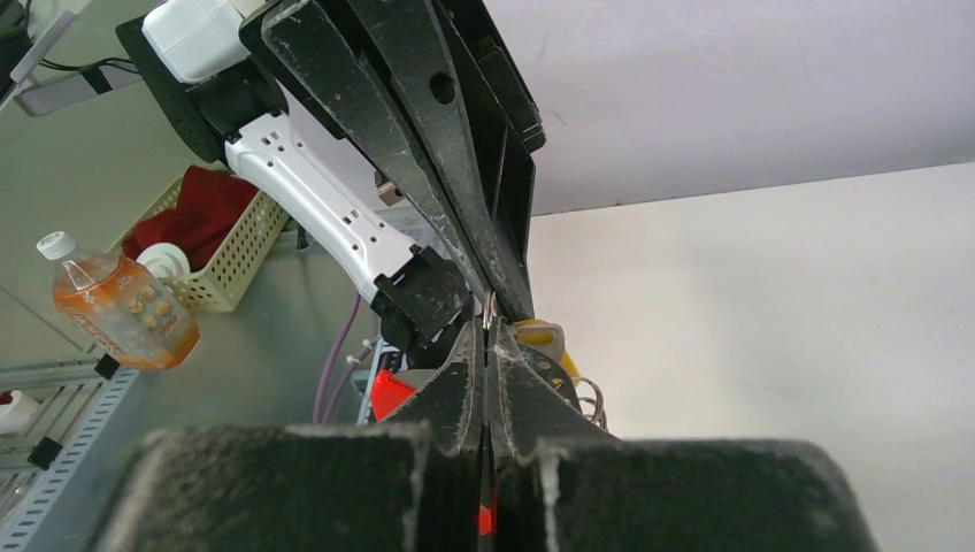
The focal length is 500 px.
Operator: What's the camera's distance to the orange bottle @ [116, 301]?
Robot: About 0.554 m
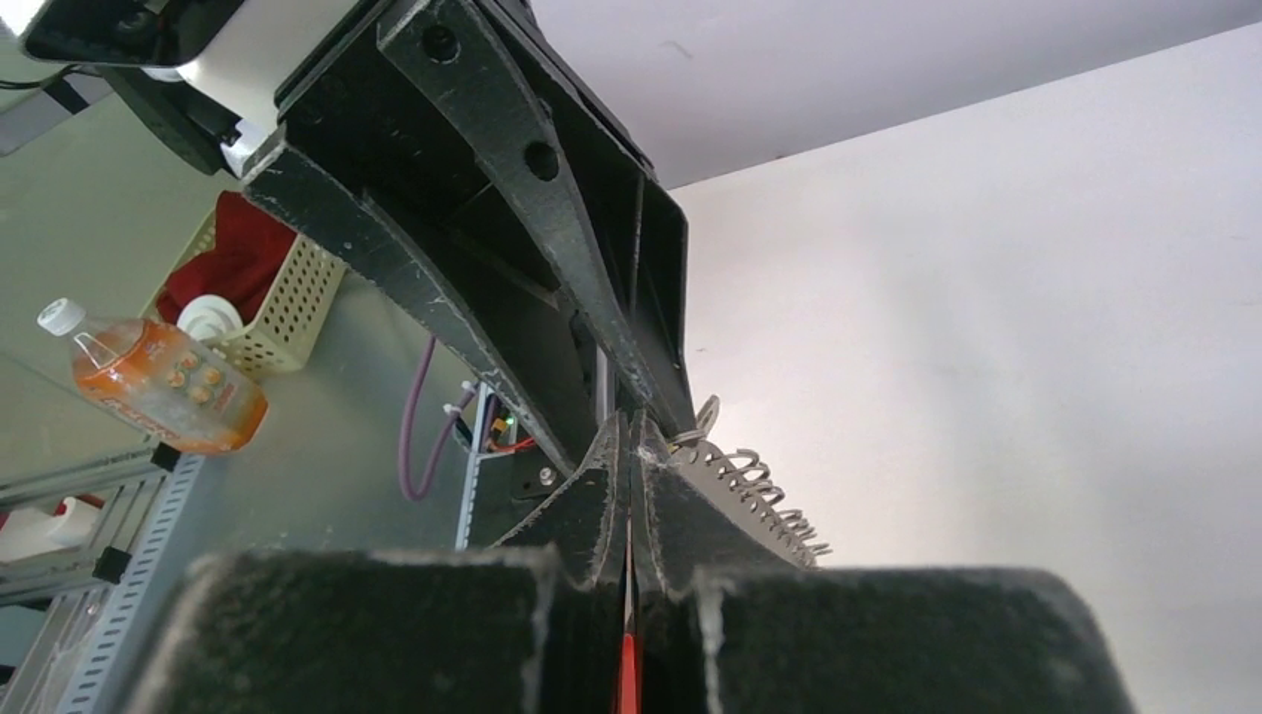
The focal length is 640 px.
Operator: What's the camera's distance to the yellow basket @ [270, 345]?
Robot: About 0.675 m
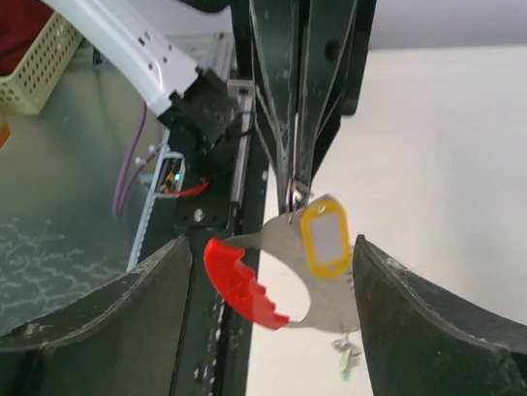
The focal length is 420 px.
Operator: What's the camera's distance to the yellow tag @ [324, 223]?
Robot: About 0.196 m
